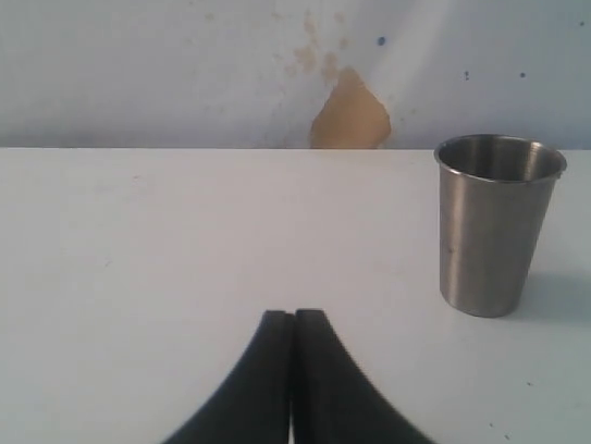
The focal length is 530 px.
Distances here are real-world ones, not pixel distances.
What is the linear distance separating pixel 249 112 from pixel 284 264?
1.093 feet

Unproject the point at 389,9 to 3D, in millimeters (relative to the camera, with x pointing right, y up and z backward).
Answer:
(118, 268, -669)

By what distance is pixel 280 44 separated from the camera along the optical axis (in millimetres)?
704

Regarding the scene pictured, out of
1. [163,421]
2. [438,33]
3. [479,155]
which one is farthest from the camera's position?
[438,33]

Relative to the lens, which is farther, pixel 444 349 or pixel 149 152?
pixel 149 152

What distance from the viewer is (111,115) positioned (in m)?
0.772

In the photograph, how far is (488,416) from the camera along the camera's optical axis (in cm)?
33.9

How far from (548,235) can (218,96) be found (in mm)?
457

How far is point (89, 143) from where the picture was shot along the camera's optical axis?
79.7 centimetres

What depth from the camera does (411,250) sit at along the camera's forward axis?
507 millimetres

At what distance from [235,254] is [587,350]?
0.293m

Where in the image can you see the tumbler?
(497, 225)

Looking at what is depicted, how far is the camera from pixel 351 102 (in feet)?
2.402

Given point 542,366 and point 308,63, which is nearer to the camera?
point 542,366

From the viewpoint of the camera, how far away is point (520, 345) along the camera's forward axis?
0.394m

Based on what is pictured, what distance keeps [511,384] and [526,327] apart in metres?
0.065

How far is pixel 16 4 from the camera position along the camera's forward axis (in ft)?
2.295

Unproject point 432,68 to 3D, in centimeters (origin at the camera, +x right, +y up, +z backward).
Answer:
(17.9, 20.2, -69.8)
